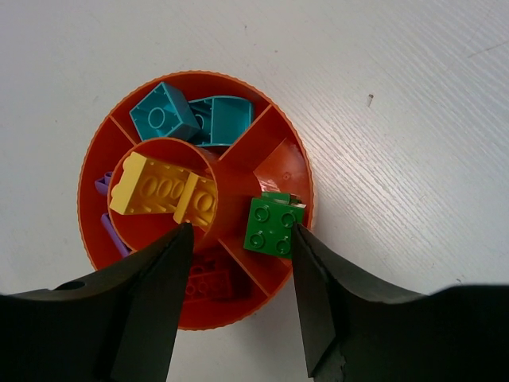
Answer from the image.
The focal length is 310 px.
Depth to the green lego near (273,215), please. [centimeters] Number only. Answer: 16.2
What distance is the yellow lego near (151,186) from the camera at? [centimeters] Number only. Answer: 16.3
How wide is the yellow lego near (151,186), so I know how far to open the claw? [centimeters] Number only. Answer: 3.3
